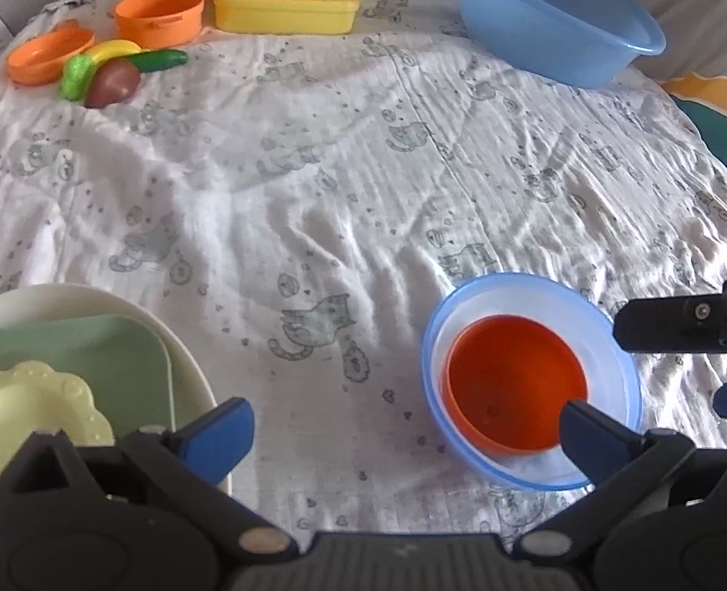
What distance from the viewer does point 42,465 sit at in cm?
7.8

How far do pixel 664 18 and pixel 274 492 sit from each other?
0.79 metres

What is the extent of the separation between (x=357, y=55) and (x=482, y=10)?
0.513ft

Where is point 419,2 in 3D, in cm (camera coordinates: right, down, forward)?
(6.1, -35.0, 49.4)

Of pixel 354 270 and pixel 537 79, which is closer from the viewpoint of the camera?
pixel 354 270

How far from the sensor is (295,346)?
225 millimetres

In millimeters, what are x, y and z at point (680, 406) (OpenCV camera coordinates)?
(190, 69, 238)

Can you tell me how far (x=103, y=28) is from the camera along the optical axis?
15.35 inches

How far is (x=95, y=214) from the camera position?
0.845 ft

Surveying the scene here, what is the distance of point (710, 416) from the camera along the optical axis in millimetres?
235

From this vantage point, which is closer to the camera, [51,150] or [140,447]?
[140,447]

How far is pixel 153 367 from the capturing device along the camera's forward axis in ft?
0.62

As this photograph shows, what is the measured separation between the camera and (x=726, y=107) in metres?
0.50

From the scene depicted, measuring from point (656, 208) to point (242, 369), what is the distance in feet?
1.17

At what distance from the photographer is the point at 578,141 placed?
1.286 feet

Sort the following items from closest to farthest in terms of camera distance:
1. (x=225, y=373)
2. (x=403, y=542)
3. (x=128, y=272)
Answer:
(x=403, y=542)
(x=225, y=373)
(x=128, y=272)

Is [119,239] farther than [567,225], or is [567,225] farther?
[567,225]

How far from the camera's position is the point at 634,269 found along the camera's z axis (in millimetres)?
296

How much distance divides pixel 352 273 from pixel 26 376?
177 millimetres

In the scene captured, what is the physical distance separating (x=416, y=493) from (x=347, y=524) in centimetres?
3.3

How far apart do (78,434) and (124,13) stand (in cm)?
40.7

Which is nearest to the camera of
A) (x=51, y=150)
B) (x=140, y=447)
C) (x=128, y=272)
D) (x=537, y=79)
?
(x=140, y=447)

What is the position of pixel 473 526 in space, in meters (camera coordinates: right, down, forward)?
(0.045, 0.099, 0.185)
